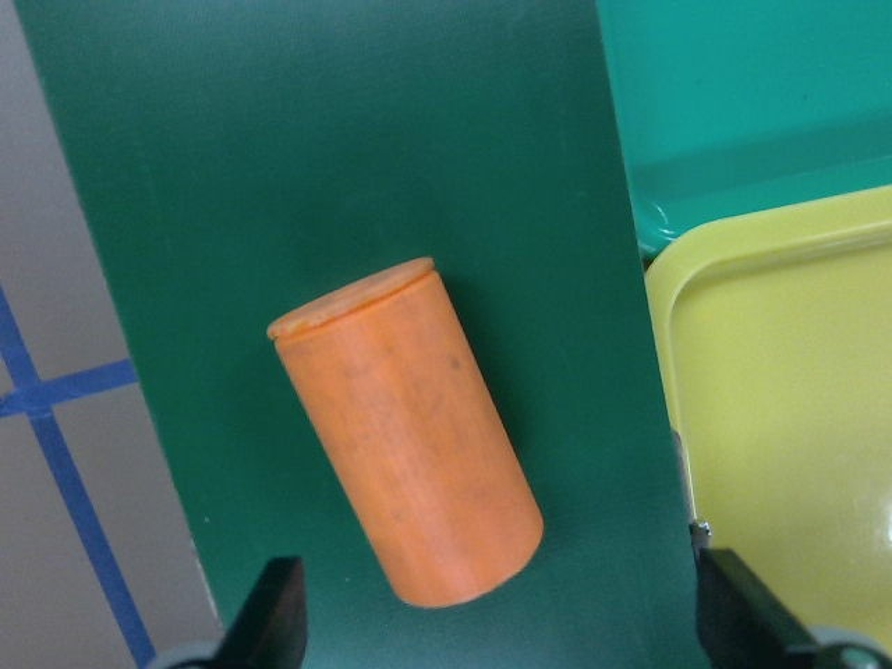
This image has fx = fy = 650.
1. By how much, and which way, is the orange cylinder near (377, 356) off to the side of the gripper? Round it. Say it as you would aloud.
Three centimetres to the left
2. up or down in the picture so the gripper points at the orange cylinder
Up
